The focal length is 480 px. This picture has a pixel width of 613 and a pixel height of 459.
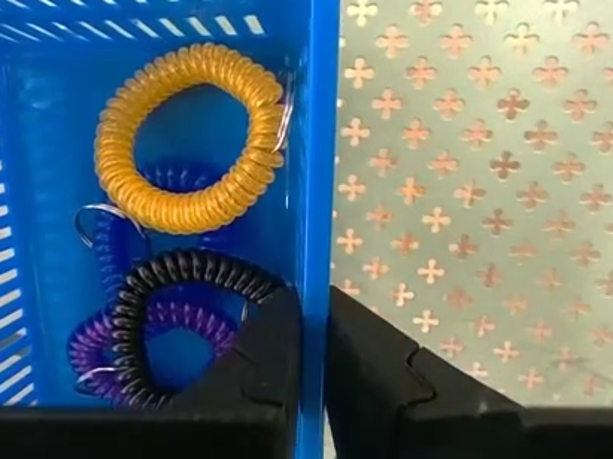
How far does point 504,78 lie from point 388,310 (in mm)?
73

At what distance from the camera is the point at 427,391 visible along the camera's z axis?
63mm

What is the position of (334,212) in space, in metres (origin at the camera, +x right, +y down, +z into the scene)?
(0.008, -0.005, 0.144)

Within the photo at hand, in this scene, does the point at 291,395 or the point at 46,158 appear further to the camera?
the point at 46,158

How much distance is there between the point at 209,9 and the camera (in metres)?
0.118

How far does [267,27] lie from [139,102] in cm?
4.3

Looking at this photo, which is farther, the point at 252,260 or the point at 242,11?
the point at 252,260

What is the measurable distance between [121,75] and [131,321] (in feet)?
0.259

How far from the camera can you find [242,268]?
14.0cm

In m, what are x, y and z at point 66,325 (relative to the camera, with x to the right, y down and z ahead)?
(-0.090, 0.036, 0.174)

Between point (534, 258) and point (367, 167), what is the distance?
0.053 metres

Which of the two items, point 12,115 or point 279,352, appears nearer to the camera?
point 279,352

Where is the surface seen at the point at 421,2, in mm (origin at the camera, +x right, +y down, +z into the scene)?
(29, -59, 126)

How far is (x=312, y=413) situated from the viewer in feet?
0.300

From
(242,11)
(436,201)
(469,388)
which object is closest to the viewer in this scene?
(469,388)

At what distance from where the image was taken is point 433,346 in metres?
0.153

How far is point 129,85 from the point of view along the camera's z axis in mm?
135

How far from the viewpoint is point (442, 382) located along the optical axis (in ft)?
0.217

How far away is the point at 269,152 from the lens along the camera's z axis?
127mm

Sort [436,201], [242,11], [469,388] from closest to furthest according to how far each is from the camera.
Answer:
[469,388] → [242,11] → [436,201]

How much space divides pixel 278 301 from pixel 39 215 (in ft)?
0.374

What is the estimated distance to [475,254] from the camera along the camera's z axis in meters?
0.143

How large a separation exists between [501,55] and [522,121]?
18mm
